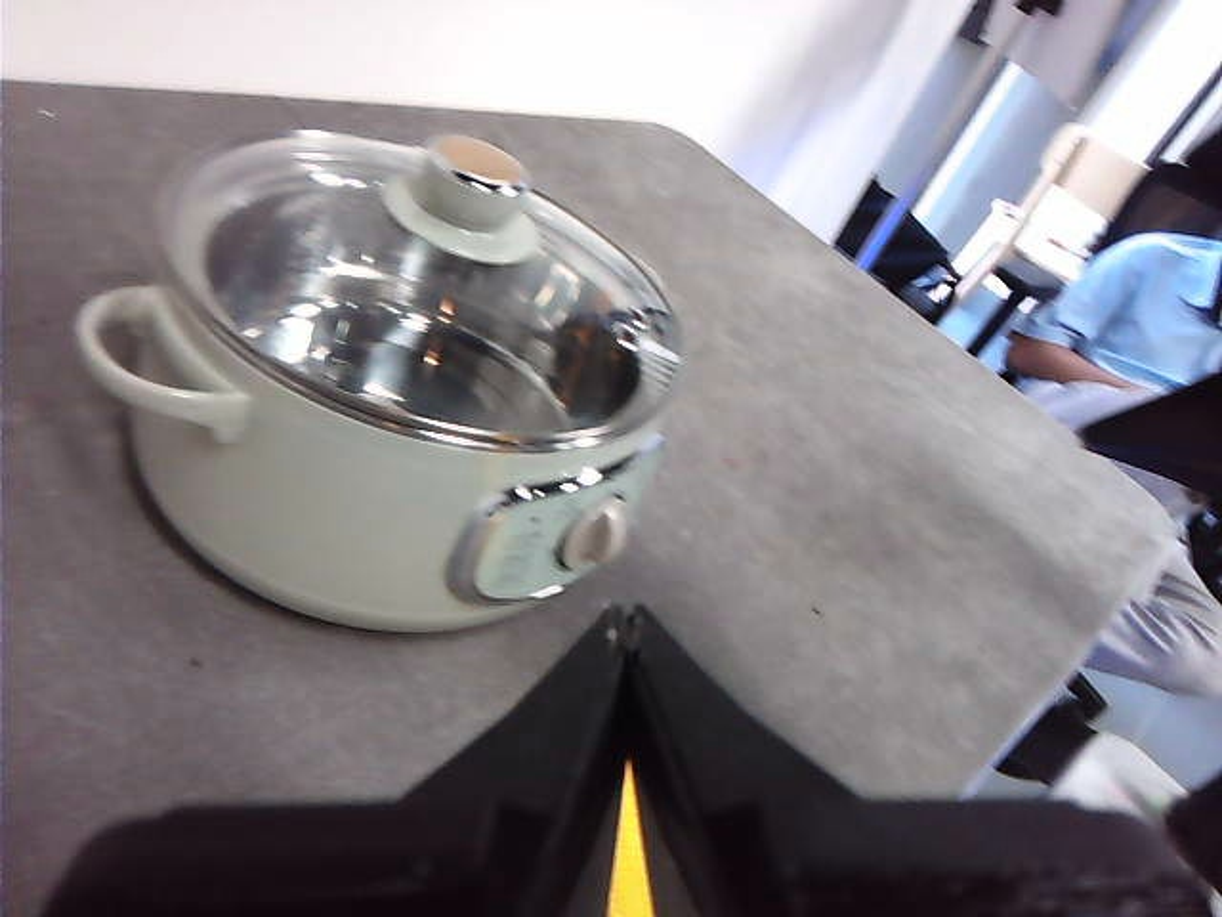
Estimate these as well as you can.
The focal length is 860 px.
| farther from viewpoint the pot seen at [289, 499] vs the blue shirt seen at [1127, 323] | blue shirt |
| the pot seen at [289, 499]_width (inches) | 9 |
